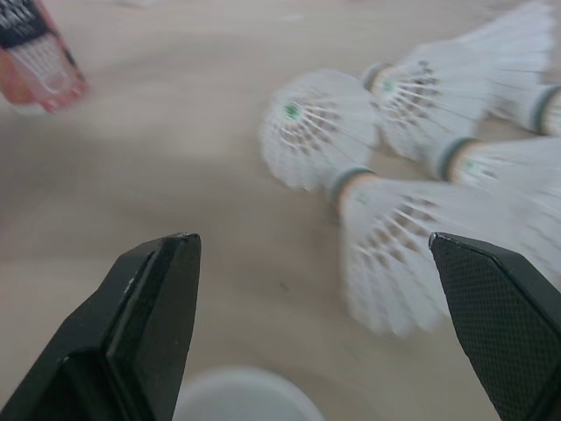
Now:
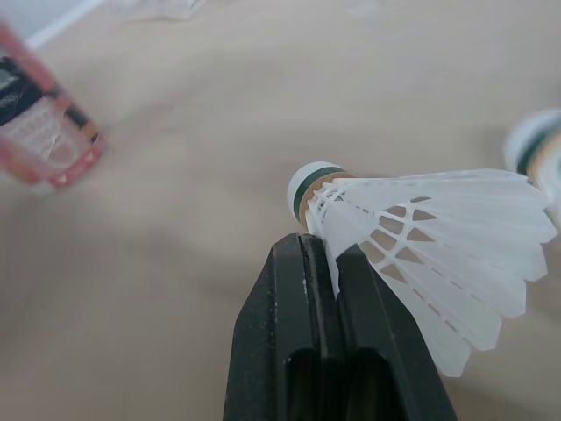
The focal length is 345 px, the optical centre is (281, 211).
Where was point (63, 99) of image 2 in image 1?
[61, 40]
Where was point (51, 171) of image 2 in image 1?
[44, 93]
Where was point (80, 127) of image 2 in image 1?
[71, 64]
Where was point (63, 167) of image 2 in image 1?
[55, 92]
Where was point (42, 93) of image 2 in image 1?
[47, 29]
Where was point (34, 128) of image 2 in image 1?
[38, 55]
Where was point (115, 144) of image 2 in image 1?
[93, 86]
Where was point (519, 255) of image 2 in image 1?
[361, 115]
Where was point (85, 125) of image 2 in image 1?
[75, 65]
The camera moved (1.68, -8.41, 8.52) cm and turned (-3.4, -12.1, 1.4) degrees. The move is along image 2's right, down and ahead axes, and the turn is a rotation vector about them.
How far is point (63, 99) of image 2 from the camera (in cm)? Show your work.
Same point in image 1: (61, 40)
Lens distortion: small
Without the rotation = (61, 40) rotated by (3.4, 12.1, -1.4) degrees = (144, 37)
Parallax in x = 144 - 63 = 81 px
Pixels from centre = 144 - 281 = -137 px
Depth = (focal length * move right - pixels from centre * move ahead) / parallax = (345 * 1.68 - (-137) * 8.52) / 81 = (579.6 - (-1167.24)) / 81 = 1746.84 / 81 = 21.6 cm
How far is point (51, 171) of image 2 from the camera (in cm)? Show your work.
Same point in image 1: (44, 93)
Lens distortion: small
Without the rotation = (44, 93) rotated by (3.4, 12.1, -1.4) degrees = (133, 89)
Parallax in x = 133 - 51 = 82 px
Pixels from centre = 133 - 281 = -148 px
Depth = (focal length * move right - pixels from centre * move ahead) / parallax = (345 * 1.68 - (-148) * 8.52) / 82 = (579.6 - (-1260.96)) / 82 = 1840.56 / 82 = 22.4 cm
